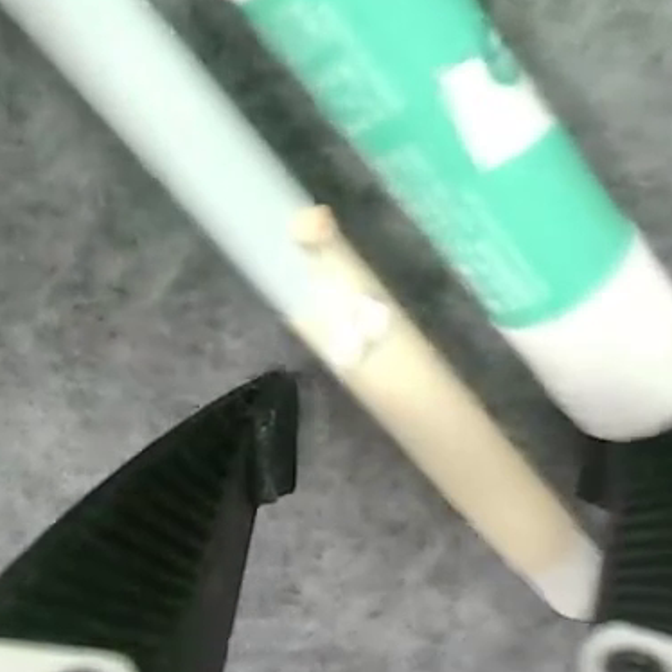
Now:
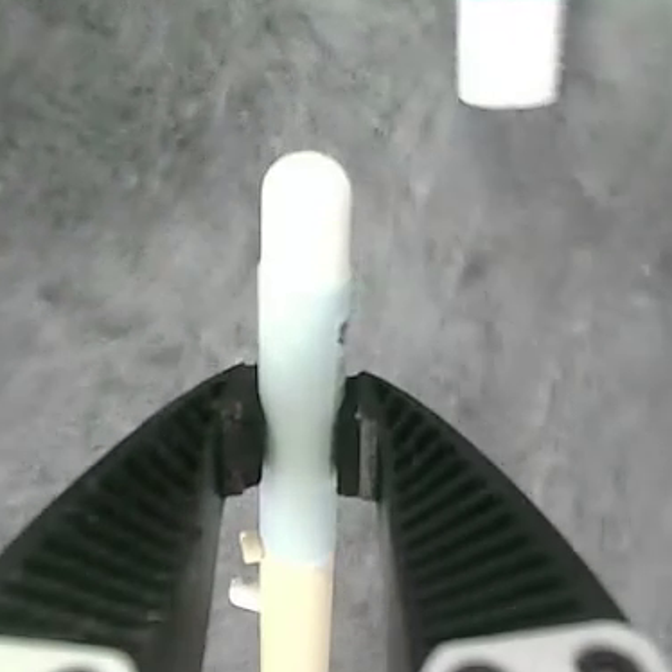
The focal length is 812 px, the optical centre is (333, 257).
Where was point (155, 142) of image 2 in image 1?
[32, 303]
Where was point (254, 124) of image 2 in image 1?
[195, 329]
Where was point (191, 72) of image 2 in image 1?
[125, 229]
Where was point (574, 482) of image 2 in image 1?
out of view
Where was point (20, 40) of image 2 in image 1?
out of view
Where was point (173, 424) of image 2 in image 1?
on the gripper
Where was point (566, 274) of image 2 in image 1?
[543, 632]
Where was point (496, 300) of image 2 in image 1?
[440, 634]
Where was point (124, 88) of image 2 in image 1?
[9, 216]
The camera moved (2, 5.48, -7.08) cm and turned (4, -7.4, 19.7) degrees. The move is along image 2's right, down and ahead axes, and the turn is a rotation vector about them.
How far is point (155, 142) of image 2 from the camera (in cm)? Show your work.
In image 1: (32, 303)
Lens distortion: small
Corrected for the turn = (32, 303) rotated by (-4, 7.4, -19.7) degrees = (183, 435)
Disparity in y = 435 − 142 = 293 px
Pixels from centre = 435 − 257 = 178 px
Depth = (focal length × move down − pixels from centre × move ahead) / disparity = (812 × 5.48 − 178 × (-7.08)) / 293 = (4449.76 − (-1260.24)) / 293 = 5710 / 293 = 19.5 cm
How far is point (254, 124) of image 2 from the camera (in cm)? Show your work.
In image 1: (195, 329)
Lens distortion: small
Corrected for the turn = (195, 329) rotated by (-4, 7.4, -19.7) degrees = (340, 409)
Disparity in y = 409 − 124 = 285 px
Pixels from centre = 409 − 257 = 152 px
Depth = (focal length × move down − pixels from centre × move ahead) / disparity = (812 × 5.48 − 152 × (-7.08)) / 285 = (4449.76 − (-1076.16)) / 285 = 5525.92 / 285 = 19.4 cm
